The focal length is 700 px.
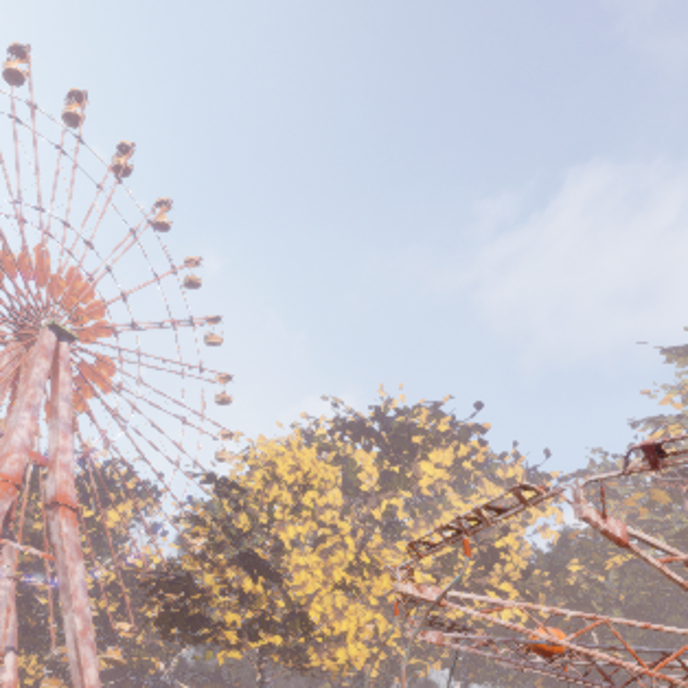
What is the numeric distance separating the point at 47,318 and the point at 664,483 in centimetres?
3902

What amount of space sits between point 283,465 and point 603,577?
48313 mm

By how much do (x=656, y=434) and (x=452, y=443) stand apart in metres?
26.4

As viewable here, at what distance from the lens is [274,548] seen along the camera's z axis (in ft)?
138

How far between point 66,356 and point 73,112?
2104 centimetres

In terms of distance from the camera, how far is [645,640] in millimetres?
66329

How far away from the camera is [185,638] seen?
34.8 meters

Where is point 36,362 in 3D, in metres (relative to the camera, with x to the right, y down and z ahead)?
(-19.19, 1.27, 41.54)

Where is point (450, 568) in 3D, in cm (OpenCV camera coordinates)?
(745, 1647, 5023)

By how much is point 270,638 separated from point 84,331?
2817 cm

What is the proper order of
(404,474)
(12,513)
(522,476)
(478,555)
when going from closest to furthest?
(12,513) < (478,555) < (404,474) < (522,476)

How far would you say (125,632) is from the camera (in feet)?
149

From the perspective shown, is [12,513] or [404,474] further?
[404,474]

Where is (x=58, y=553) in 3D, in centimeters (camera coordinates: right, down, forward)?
(-1687, 1240, 3803)

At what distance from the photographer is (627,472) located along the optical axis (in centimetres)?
479

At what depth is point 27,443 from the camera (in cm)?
3819

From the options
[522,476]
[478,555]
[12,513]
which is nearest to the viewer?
[12,513]

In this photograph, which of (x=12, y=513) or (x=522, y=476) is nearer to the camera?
(x=12, y=513)

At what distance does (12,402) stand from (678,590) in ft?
215

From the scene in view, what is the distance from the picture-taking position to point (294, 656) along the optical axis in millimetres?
38143

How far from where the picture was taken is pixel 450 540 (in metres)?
6.19

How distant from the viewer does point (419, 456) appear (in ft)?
182
